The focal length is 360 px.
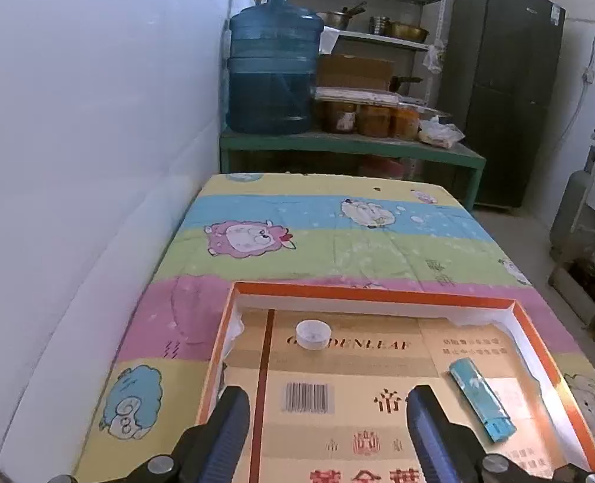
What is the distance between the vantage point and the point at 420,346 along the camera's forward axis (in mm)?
316

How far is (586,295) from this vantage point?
3.745 ft

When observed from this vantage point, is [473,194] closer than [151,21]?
No

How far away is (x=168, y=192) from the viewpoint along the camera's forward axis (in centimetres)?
50.2

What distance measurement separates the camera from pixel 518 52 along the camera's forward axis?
158.8 centimetres

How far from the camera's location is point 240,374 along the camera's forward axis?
271mm

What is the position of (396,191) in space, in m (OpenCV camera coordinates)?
(0.192, -0.103, 0.694)

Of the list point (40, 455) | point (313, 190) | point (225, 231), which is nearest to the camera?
point (40, 455)

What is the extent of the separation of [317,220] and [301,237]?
63 mm

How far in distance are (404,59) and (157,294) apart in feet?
7.29

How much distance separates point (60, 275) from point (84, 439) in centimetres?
12.5

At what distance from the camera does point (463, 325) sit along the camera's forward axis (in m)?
0.35

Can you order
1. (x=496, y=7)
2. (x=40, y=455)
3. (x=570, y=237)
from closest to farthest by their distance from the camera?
(x=40, y=455), (x=570, y=237), (x=496, y=7)

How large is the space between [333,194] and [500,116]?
5.702 ft

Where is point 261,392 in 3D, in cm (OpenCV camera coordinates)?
(-2.9, 11.4, 25.8)

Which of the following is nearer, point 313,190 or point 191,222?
point 191,222

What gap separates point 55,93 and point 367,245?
41.0 cm

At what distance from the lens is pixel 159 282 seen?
1.290ft

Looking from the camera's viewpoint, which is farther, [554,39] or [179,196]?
[554,39]

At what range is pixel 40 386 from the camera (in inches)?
7.00

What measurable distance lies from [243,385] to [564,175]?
234.8 cm

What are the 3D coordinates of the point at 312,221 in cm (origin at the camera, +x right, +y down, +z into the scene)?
(2.2, -3.0, 54.2)

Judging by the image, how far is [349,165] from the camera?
1.61 metres
